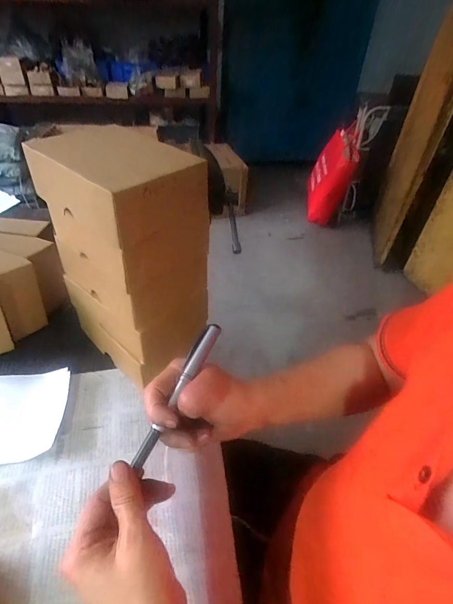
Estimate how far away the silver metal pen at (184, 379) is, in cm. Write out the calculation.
Edges: (214, 324), (136, 470)
True size parallel to the image plane ≈ 14.5 cm
Size in pixels = √((214 - 136)² + (470 - 324)²) = 166 px
Focal length ≈ 350 px
Depth = focal length × true size / size in pixels = 350 × 14.5 / 166 = 30.6 cm
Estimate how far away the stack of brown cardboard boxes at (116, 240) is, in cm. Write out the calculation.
Edges: (68, 128), (150, 382)
True size parallel to the image plane ≈ 33.9 cm
Size in pixels = √((150 - 68)² + (382 - 128)²) = 267 px
Depth = focal length × true size / size in pixels = 350 × 33.9 / 267 = 44.4 cm
